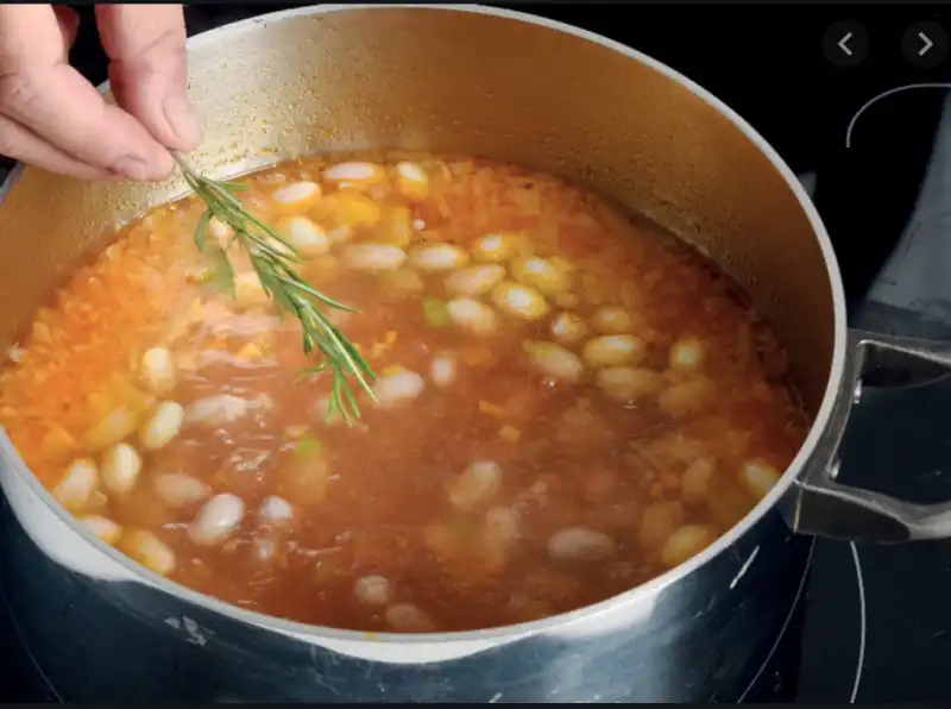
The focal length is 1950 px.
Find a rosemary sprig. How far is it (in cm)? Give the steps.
Position in the image: (281, 288)
Edge pixels: (176, 155), (371, 397)
Span in pixels = √((371 − 176)² + (397 − 155)²) = 311 px
True span ≈ 8.0 cm
Depth = focal length × true span / span in pixels = 1950 × 8.0 / 311 = 50.2 cm
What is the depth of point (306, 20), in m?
0.560
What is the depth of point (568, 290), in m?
0.566
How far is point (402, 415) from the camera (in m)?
0.525
